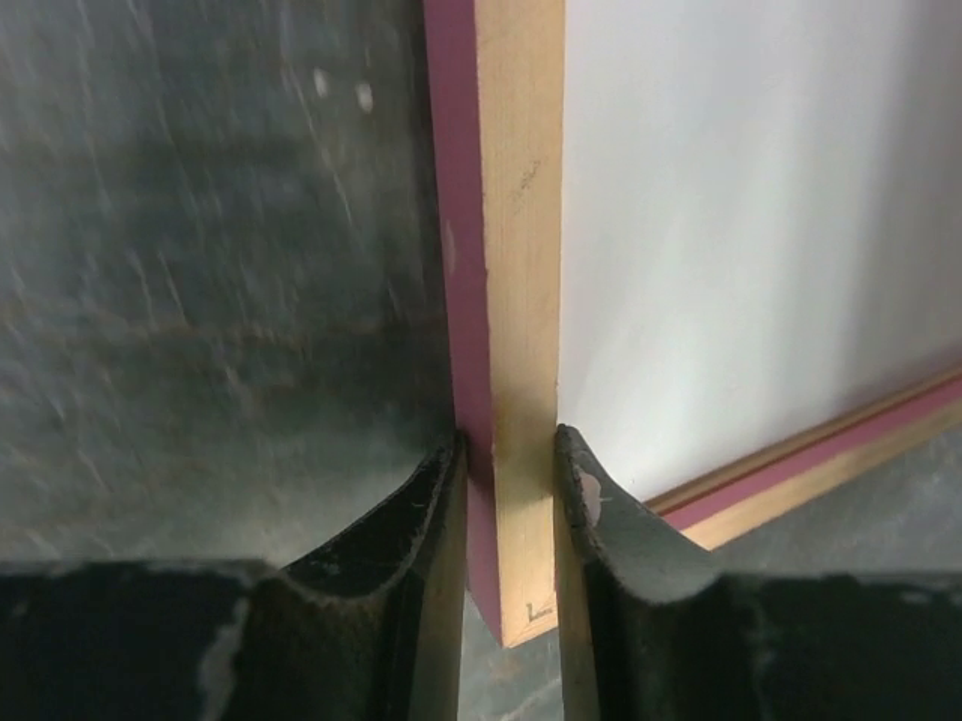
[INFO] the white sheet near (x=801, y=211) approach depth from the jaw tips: 6 cm
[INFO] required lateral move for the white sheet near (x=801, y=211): right
